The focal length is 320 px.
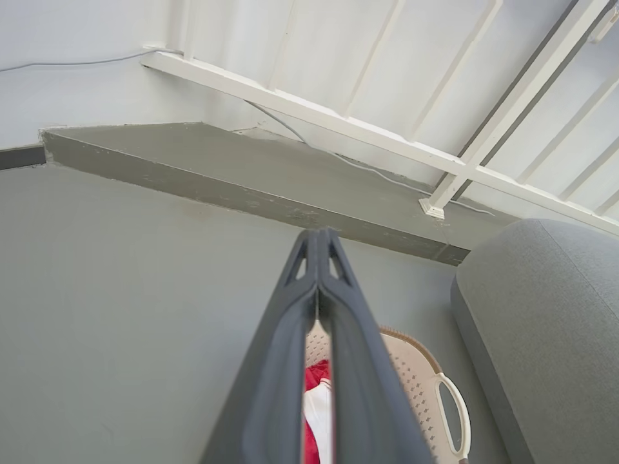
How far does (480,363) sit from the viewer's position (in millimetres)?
619

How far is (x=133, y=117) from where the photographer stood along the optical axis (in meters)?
0.72

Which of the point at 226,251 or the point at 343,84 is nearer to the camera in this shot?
the point at 226,251

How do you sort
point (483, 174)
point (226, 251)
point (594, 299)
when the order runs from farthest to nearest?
point (483, 174)
point (226, 251)
point (594, 299)

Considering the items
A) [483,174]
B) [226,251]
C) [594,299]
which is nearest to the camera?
[594,299]

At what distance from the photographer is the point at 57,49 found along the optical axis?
0.52m

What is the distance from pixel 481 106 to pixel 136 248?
3.529 feet

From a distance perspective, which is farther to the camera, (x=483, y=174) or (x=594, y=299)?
(x=483, y=174)

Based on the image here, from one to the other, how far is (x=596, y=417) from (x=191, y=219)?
750 mm

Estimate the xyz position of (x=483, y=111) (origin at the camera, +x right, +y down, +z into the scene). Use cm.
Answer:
(57.4, -39.9, 102.3)

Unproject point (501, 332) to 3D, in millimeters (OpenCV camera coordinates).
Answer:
(347, 182, 572)

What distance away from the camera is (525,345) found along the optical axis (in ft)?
1.73

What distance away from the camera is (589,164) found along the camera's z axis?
3.114ft

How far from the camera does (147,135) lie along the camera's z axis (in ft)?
2.39

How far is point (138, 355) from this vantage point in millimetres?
463

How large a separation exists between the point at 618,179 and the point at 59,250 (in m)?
1.49

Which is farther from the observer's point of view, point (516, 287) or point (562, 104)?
point (562, 104)

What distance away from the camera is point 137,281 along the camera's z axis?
0.54 metres

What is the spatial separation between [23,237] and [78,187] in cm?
15.3

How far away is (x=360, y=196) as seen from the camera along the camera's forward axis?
0.89 m

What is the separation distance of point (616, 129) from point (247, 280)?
44.02 inches

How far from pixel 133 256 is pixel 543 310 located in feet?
2.34

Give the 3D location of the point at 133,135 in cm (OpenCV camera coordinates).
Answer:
(-40.4, -22.3, 70.7)
